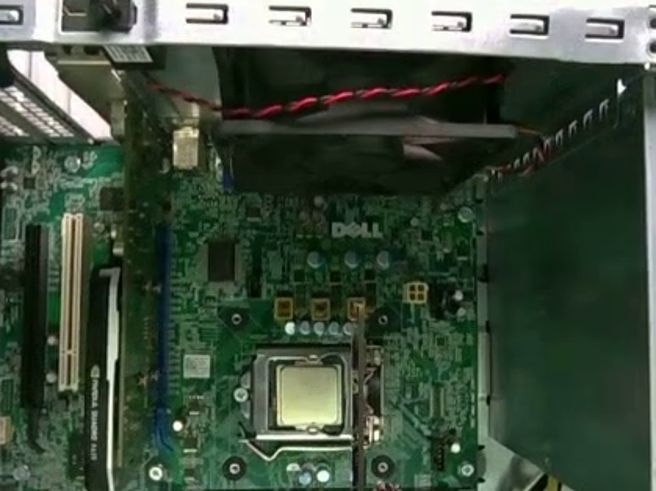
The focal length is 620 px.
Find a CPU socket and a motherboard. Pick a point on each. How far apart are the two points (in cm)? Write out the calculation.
CPU socket: at (301, 383), depth ~ 31.2 cm
Motherboard: at (183, 313), depth ~ 31.7 cm
Difference in the image plane ~ 7.0 cm
Depth difference = 31.7 - 31.2 = 0.5 cm
Straight-line distance = sqrt(difference in the image plane**2 + depth difference**2) = sqrt(7.0**2 + 0.5**2) = 7.0 cm
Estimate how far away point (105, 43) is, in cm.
16.4
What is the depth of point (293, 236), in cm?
32.2
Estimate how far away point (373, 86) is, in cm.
18.1
